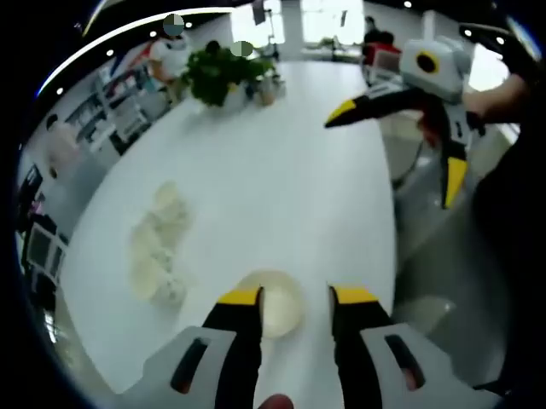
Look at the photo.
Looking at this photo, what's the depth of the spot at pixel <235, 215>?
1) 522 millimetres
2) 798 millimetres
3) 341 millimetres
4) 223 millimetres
3) 341 millimetres
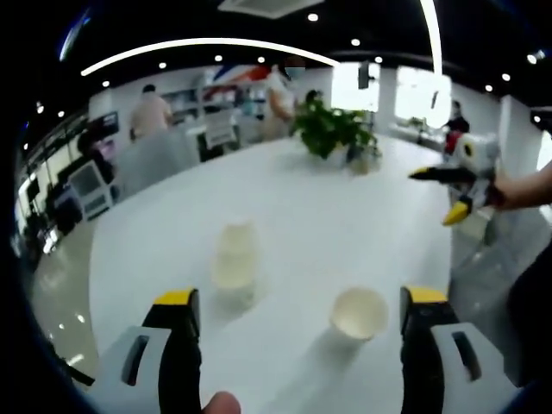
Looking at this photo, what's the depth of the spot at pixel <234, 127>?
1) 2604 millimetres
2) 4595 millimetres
1) 2604 millimetres
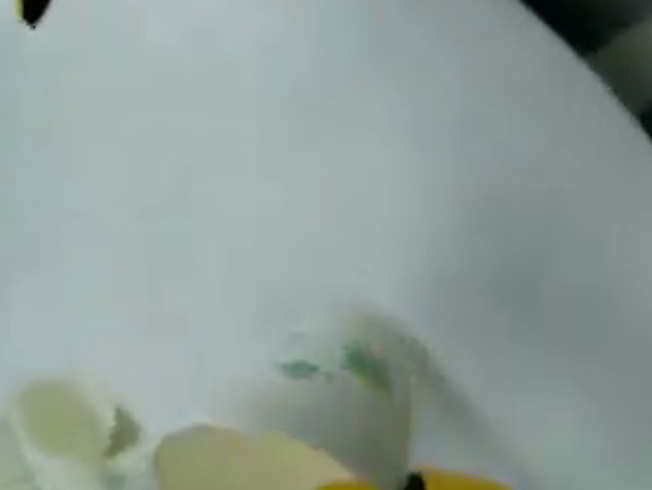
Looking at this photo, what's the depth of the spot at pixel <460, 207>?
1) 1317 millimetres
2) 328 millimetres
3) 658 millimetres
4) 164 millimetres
4) 164 millimetres
